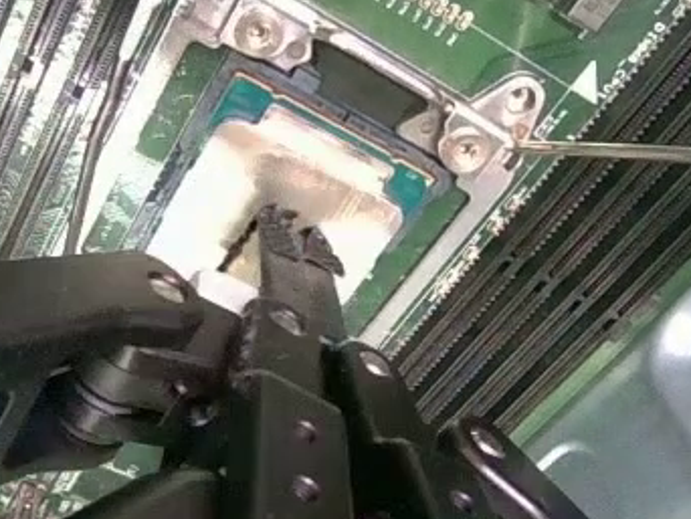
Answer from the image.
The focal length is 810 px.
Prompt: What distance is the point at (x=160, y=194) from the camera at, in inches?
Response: 6in.

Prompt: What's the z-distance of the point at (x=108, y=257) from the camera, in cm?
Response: 11cm.

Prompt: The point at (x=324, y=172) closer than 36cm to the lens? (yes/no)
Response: Yes.

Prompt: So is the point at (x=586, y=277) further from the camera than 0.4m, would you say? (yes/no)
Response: No.

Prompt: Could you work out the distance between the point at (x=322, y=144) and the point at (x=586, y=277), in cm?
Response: 7cm.

